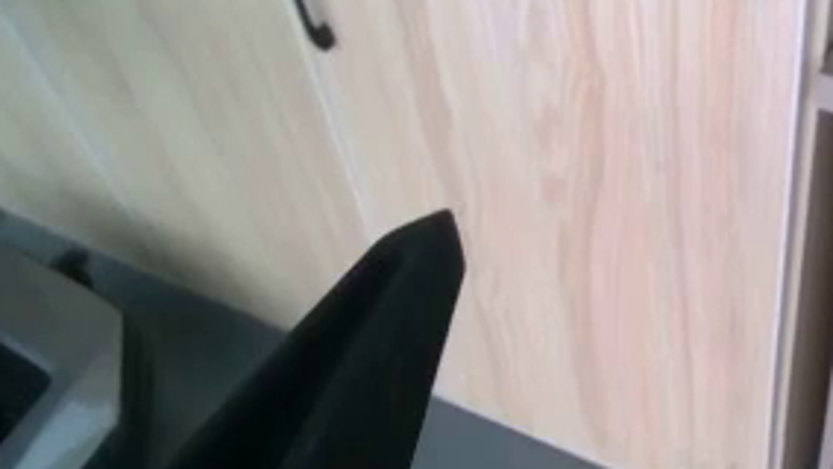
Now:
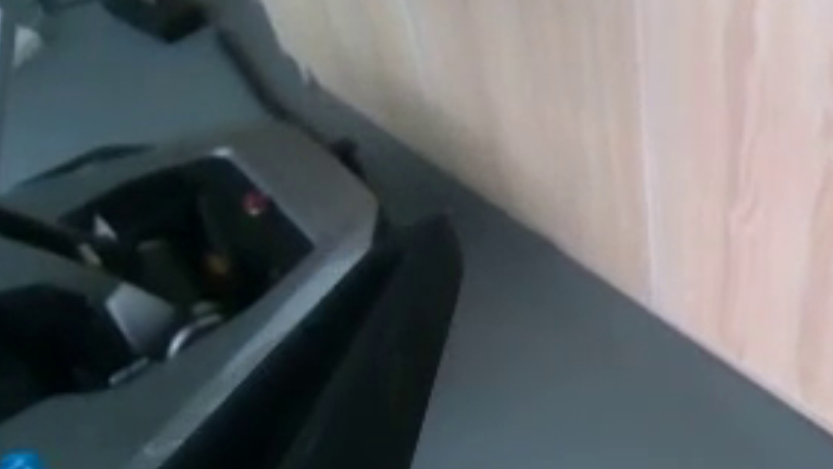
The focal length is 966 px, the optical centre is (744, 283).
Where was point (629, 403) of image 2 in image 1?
out of view
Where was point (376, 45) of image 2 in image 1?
[52, 163]
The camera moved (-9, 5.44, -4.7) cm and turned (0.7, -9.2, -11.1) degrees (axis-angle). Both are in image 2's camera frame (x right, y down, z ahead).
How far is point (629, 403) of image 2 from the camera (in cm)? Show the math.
In image 1: out of view, so can't triangulate
Depth by eye ~ 121.9 cm
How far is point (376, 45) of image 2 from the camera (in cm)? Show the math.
In image 1: (52, 163)
Lens distortion: too large to triangulate
Depth by eye ~ 127.0 cm
